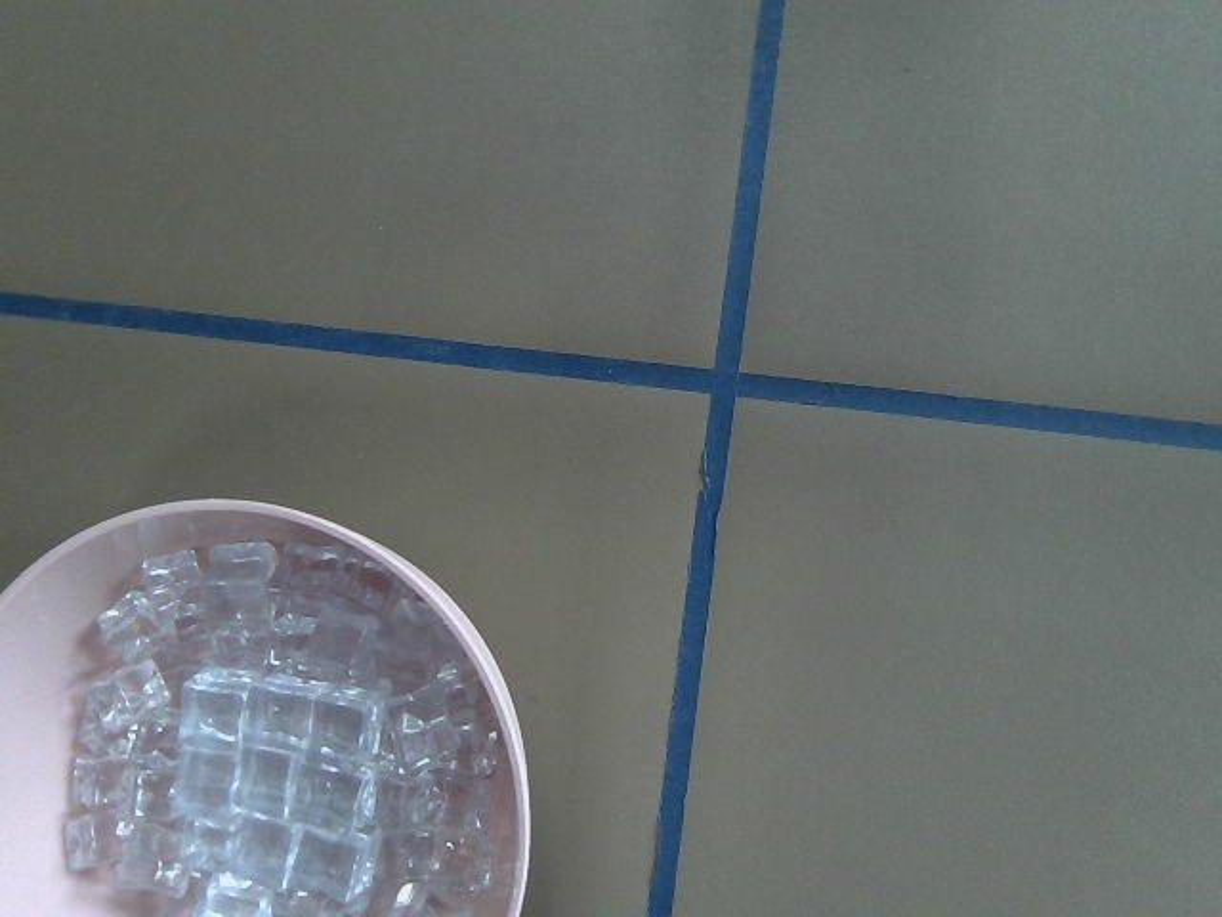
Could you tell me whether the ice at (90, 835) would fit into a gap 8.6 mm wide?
No.

